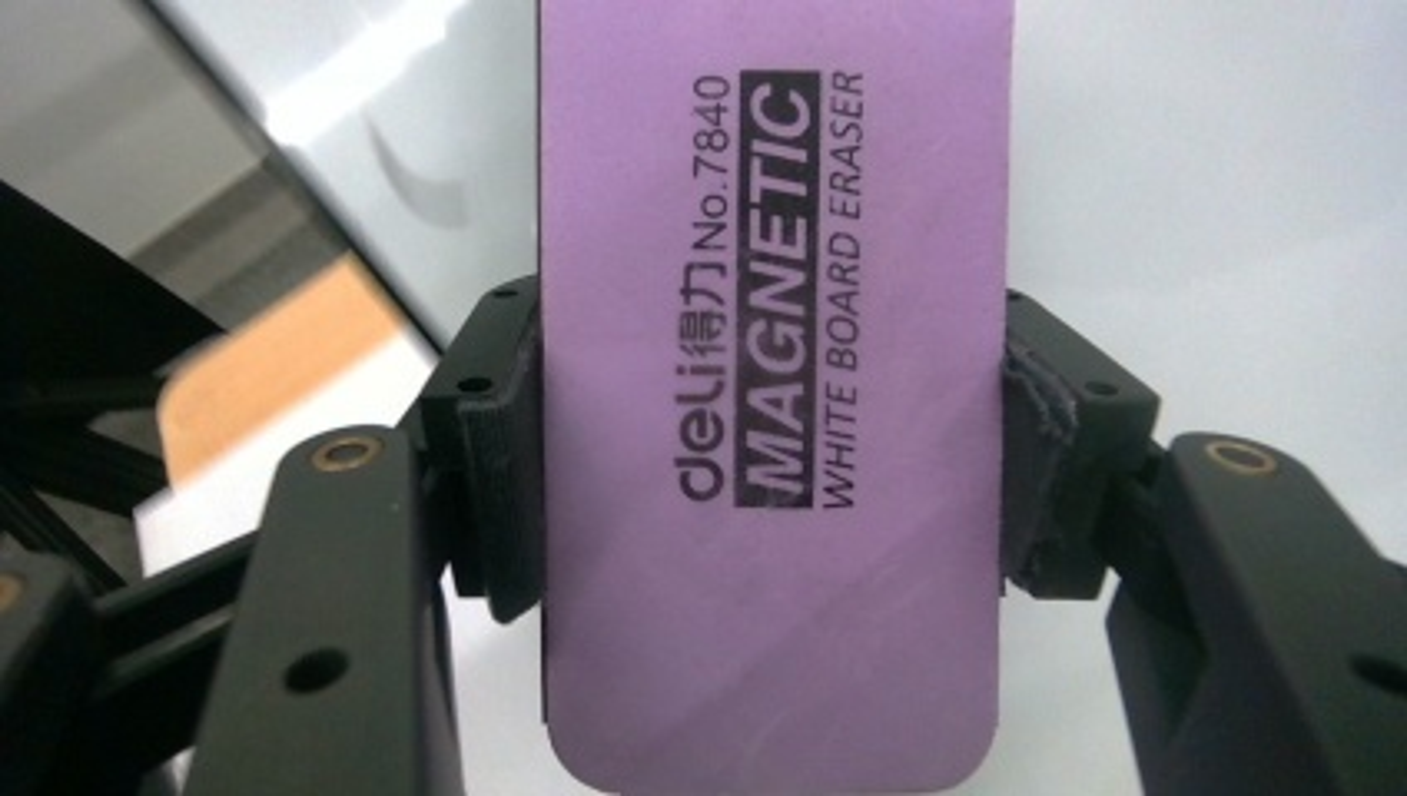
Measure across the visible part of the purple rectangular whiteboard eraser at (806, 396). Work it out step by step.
True size ≈ 5.8 cm
Opposite edges: (545, 396), (997, 396)
Size in pixels = 997 - 545 = 452 px
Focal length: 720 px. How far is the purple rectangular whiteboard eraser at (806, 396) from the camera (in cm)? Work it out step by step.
Depth = focal length · true size / size in pixels = 720 · 5.8 / 452 = 9.2 cm
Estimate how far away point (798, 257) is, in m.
0.091
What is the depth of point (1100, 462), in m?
0.081
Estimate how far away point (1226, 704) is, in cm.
5.9
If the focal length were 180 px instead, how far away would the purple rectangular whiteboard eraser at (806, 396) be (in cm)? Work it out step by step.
Depth = focal length · true size / size in pixels = 180 · 5.8 / 452 = 2.3 cm
